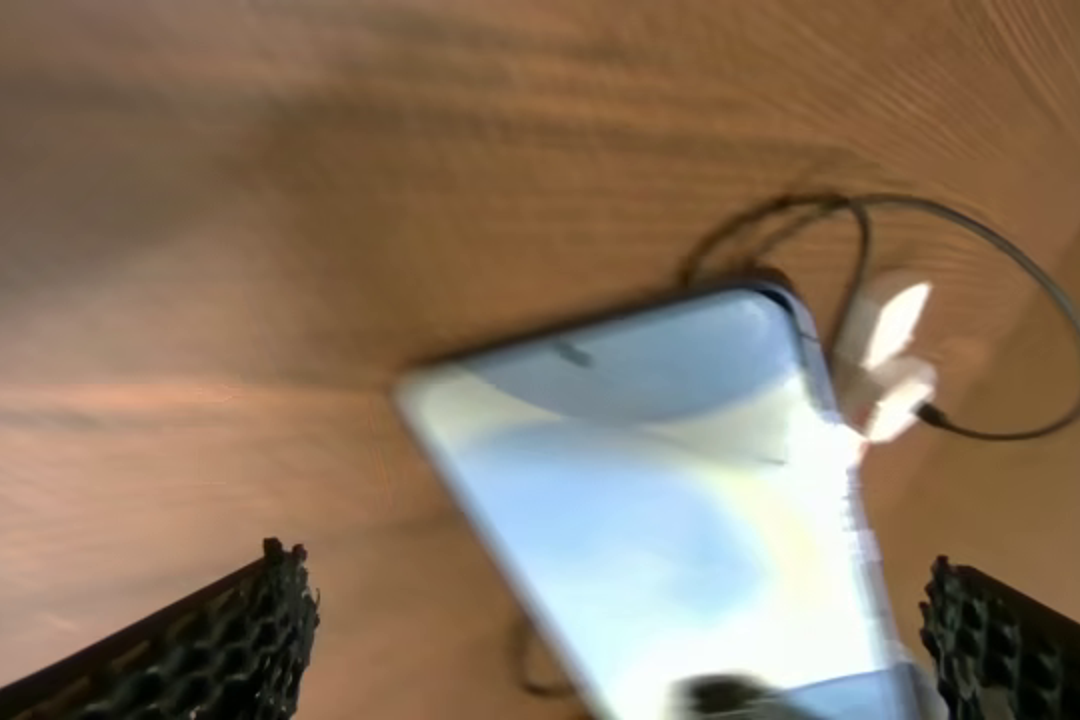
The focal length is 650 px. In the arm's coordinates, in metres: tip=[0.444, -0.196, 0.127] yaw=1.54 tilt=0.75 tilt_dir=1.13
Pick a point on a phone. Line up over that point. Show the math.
Phone: at (645, 449)
Where the gripper would land: (469, 423)
Gap right in the picture ~ 0.022 m
Gap up in the picture ~ -0.001 m
Picture right, in the arm's axes = (cos(yaw), sin(yaw)) = (cos(1.54), sin(1.54)) = (0.031, 1.000)
Picture up, in the arm's axes = (-sin(yaw), cos(yaw)) = (-1.000, 0.031)
Move = gap right * picture right + gap up * picture up = 0.022 * (0.031, 1.000) + (-0.001) * (-1.000, 0.031) = (0.002, 0.022) m
Goal = tip + move = (0.444, -0.196) + (0.002, 0.022) = (0.446, -0.174) m
Distance to move = sqrt(0.002**2 + 0.022**2) = 0.022 m
Lined up to begin with (within 0.02 m)? 0.022 >= 0.02, so no
